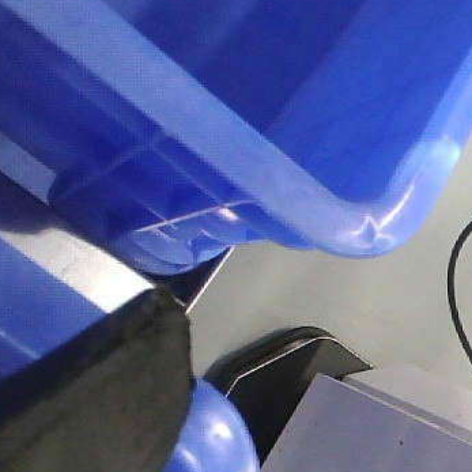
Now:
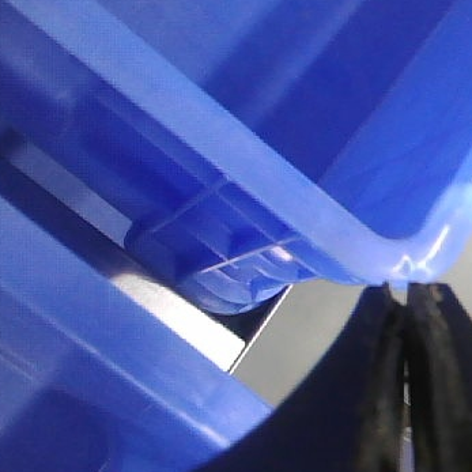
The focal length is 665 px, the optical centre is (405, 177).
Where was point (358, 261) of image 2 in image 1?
[317, 227]
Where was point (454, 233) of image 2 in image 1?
[423, 194]
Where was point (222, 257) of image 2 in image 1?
[160, 217]
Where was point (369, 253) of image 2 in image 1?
[329, 218]
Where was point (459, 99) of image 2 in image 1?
[422, 48]
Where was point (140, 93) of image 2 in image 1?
[58, 28]
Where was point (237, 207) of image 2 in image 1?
[177, 164]
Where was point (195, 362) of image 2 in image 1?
hidden
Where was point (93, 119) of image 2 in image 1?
[3, 57]
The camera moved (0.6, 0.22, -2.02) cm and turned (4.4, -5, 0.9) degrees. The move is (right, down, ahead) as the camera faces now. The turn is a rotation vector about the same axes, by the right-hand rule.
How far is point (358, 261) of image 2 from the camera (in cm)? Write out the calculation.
Match in image 1: (317, 227)
Lens distortion: small
Corrected for the turn = (317, 227) rotated by (-4.4, 5, -0.9) degrees = (376, 279)
Shift in x = 376 − 358 = 18 px
Pixels from centre = 376 − 405 = -29 px
Depth = (focal length × move right − pixels from centre × move ahead) ÷ shift = (665 × 0.6 − (-29) × (-2.02)) ÷ 18 = (399 − 58.58) ÷ 18 = 340.42 ÷ 18 = 18.9 cm
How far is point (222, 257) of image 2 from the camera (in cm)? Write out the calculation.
Match in image 1: (160, 217)
Lens distortion: small
Corrected for the turn = (160, 217) rotated by (-4.4, 5, -0.9) degrees = (223, 270)
Shift in y = 270 − 257 = 13 px
Pixels from centre = 270 − 177 = 93 px
Depth = (focal length × move down − pixels from centre × move ahead) ÷ shift = (665 × 0.22 − 93 × (-2.02)) ÷ 13 = (146.3 − (-187.86)) ÷ 13 = 334.16 ÷ 13 = 25.7 cm
